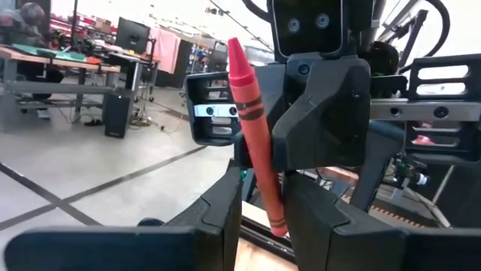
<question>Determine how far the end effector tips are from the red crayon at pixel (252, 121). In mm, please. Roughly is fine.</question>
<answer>About 37 mm from the red crayon at pixel (252, 121).</answer>
